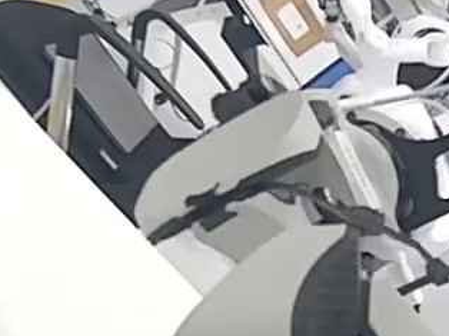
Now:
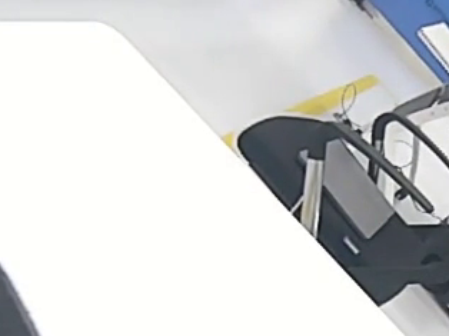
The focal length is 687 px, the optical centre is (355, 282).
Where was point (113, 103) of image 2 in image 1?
out of view
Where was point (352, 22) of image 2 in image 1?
out of view
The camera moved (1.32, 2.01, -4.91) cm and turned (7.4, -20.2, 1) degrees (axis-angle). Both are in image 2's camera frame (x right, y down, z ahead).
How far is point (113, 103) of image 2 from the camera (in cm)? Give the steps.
In image 1: out of view, so can't triangulate
Depth by eye: about 68.2 cm
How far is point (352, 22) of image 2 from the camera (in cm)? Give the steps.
In image 1: out of view, so can't triangulate
Depth by eye: about 547.1 cm
